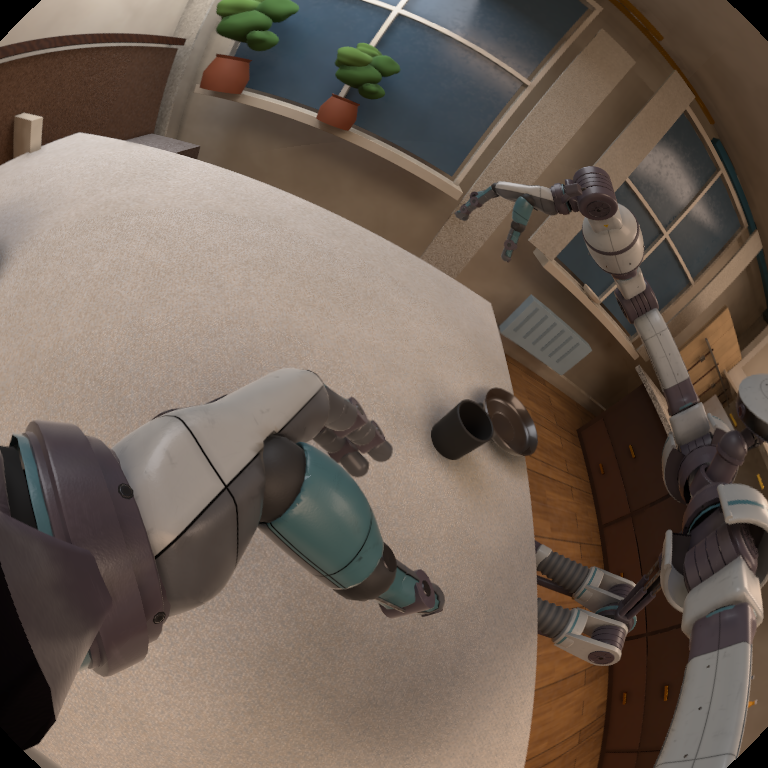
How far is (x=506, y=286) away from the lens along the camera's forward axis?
233.1 centimetres

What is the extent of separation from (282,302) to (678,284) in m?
2.947

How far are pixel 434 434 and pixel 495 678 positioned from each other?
0.409m

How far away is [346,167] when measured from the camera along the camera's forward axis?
179.2 cm

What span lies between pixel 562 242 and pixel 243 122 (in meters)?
2.364

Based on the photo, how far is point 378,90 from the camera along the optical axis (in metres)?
1.044

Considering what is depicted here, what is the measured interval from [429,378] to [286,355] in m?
0.273

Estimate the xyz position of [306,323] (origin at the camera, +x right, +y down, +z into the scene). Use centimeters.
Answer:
(-13.2, -10.3, 51.1)

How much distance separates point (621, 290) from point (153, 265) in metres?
1.055

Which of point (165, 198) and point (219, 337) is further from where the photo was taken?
point (165, 198)

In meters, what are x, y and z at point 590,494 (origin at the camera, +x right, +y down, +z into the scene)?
(1.778, 0.951, 2.143)

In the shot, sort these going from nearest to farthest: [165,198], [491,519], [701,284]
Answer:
[491,519], [165,198], [701,284]

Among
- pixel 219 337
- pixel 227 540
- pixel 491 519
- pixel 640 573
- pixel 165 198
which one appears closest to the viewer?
pixel 227 540

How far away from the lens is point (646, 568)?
1.365 meters

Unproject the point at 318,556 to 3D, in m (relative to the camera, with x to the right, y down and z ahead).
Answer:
(-0.022, 0.058, 0.092)

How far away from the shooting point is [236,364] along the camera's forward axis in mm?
398

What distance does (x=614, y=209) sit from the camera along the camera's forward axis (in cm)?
38.7

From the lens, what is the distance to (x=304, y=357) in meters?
0.467

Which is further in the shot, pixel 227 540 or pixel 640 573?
pixel 640 573

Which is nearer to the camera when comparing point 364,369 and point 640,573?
point 364,369

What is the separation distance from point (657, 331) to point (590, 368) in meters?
2.649

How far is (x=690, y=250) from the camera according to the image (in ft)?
4.651

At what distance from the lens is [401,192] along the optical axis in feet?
6.230
